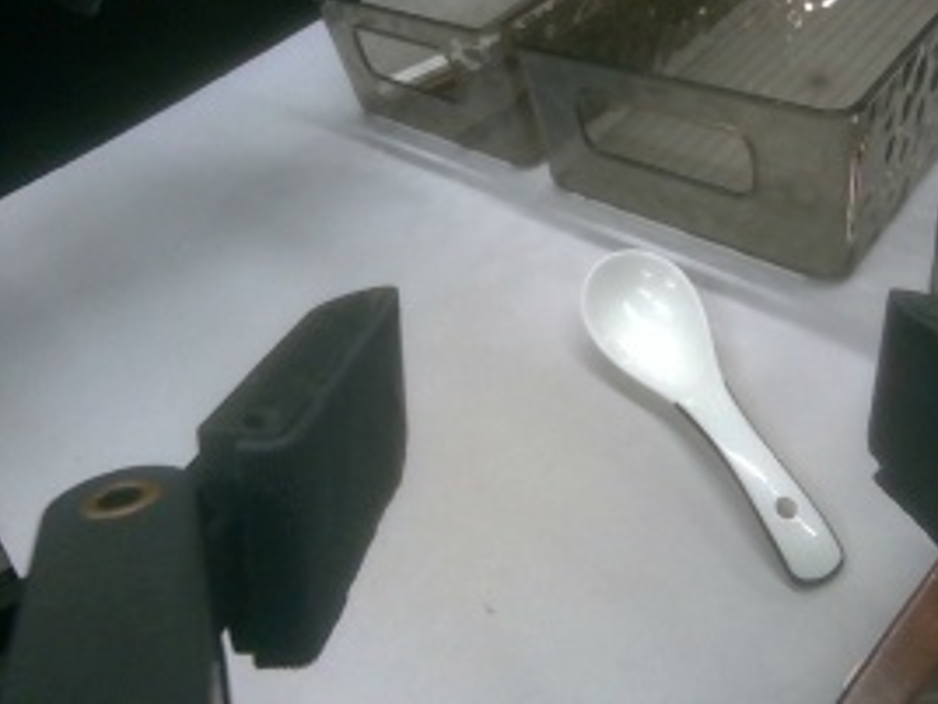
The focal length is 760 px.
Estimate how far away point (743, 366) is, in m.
0.271
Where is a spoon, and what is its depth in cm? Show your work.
Position in the image: (638, 295)
Opposite edges: (600, 262), (838, 543)
Span in pixels = √((838 - 600)² + (543 - 262)²) = 368 px
Real span ≈ 12.8 cm
Depth = focal length · real span / span in pixels = 760 · 12.8 / 368 = 26.4 cm
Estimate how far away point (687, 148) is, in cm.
31.1
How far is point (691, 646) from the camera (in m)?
0.206
